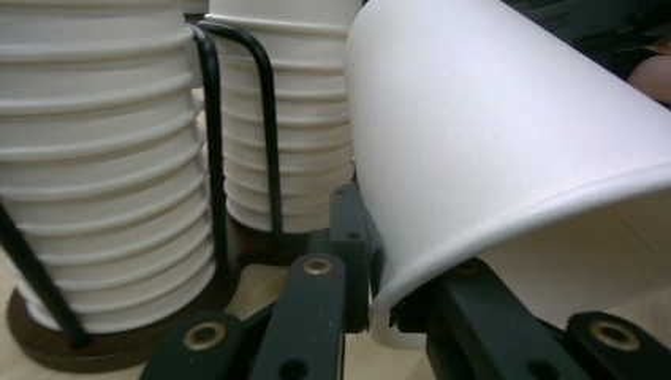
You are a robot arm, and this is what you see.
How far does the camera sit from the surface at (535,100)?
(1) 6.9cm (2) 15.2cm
(1) 6.9cm
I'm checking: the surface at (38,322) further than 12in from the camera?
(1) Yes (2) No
(2) No
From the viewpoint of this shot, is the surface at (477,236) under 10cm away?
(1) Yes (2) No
(1) Yes
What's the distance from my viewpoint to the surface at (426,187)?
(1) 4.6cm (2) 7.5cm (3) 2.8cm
(2) 7.5cm
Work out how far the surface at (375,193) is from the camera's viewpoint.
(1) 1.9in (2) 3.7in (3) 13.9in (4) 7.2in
(2) 3.7in
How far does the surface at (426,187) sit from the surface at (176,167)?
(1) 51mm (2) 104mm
(2) 104mm
